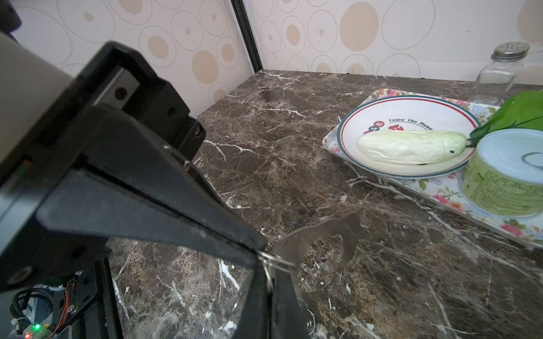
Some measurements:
1. depth of the spot at pixel 477,55
Use meters. Reply in plain English.
Around 0.384 meters.
2. Camera-to-spot at pixel 478,117 range (meters)? Reply in plain English.
0.310 meters.
3. Based on this photo, what's the distance between the spot at pixel 478,117 and the spot at pixel 420,299 (meters)? Reply in plain English.
Roughly 0.298 meters.
